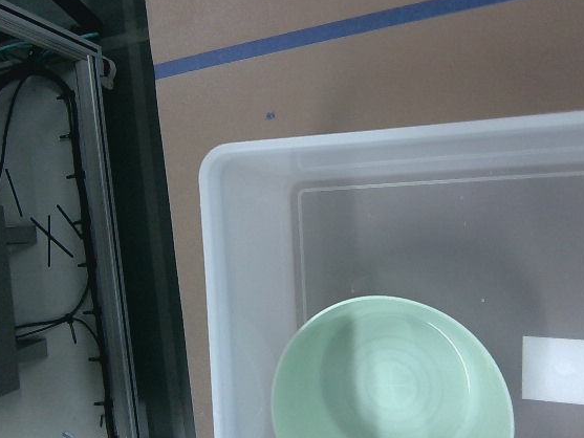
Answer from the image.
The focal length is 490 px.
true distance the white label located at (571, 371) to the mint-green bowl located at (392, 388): 9.7 cm
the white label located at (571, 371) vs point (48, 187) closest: the white label located at (571, 371)
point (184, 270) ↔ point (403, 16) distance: 21.1 cm
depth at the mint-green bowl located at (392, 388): 29.0 cm
